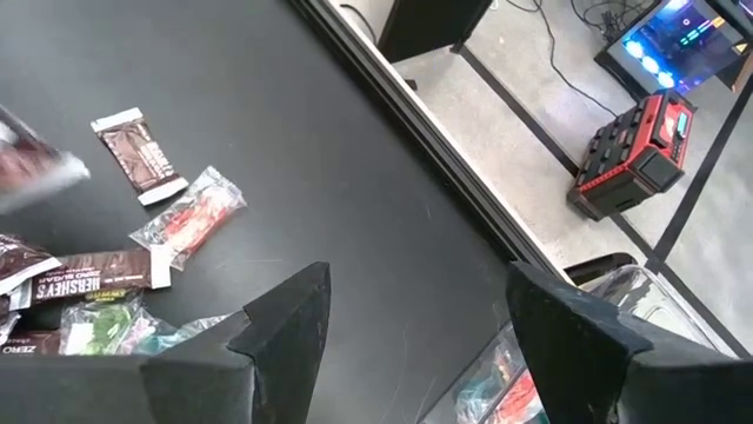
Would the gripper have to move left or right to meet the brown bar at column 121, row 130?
Left

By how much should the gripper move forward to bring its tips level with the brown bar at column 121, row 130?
Roughly 17.6 centimeters

